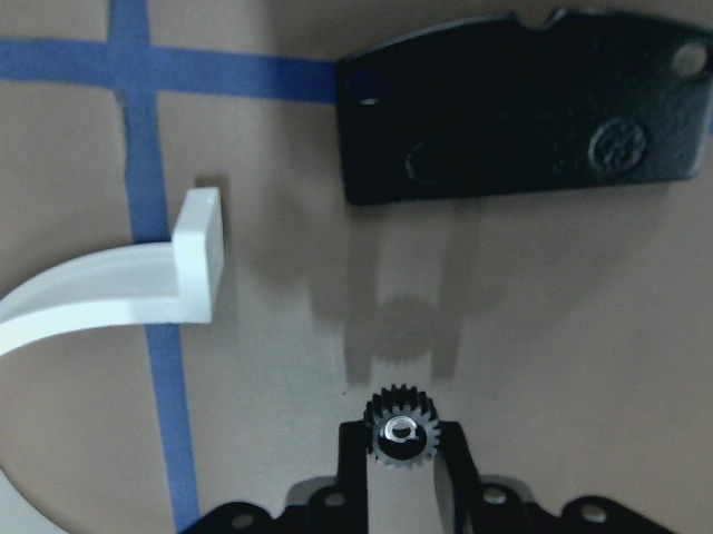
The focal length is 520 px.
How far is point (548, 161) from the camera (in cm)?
12.4
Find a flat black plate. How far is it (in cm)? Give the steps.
Location: (524, 105)
Endpoints: (520, 24), (533, 192)
Apparent span = √((533 − 520)² + (192 − 24)²) = 169 px
Real span ≈ 3.8 cm
Depth = focal length × real span ÷ apparent span = 520 × 3.8 ÷ 169 = 11.7 cm
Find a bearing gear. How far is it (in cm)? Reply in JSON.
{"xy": [402, 428], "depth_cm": 14.9}
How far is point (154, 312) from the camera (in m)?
0.122
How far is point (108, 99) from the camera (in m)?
0.121
